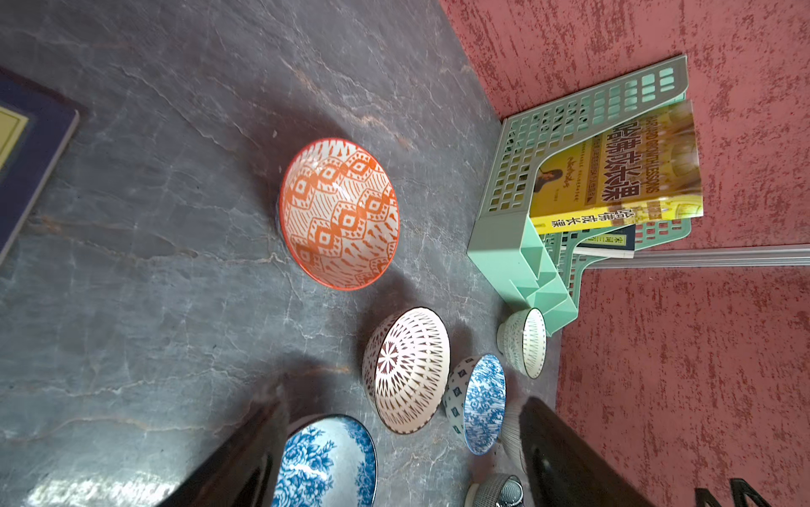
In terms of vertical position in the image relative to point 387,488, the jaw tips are further up.
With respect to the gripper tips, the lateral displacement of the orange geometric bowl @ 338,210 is 0.06 meters to the left.
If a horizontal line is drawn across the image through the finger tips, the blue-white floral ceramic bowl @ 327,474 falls below it.
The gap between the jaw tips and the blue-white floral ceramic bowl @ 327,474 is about 0.22 meters.
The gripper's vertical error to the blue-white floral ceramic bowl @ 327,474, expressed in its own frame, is 0.19 meters down.
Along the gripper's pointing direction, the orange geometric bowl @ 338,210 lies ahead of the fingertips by 0.21 meters.
